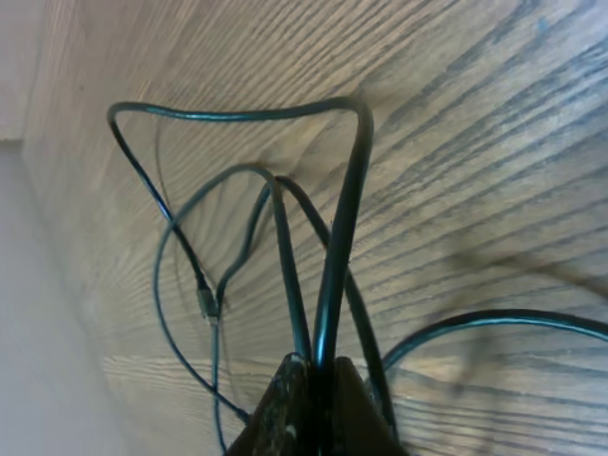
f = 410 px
Query: From the viewpoint of this shot, is the point at 442,332 under 0.086 m away?
Result: Nope
Query: From the viewpoint of this shot, is the point at 599,432 under 0.2 m away?
Result: Yep
Query: From the viewpoint of this shot, is the point at 270,77 under 0.4 m away?
Result: Yep
Query: From the viewpoint of this shot, is the point at 44,51 under 0.3 m away?
Result: Nope
Query: From the viewpoint of this shot, is the point at 156,86 under 0.2 m away?
Result: Nope
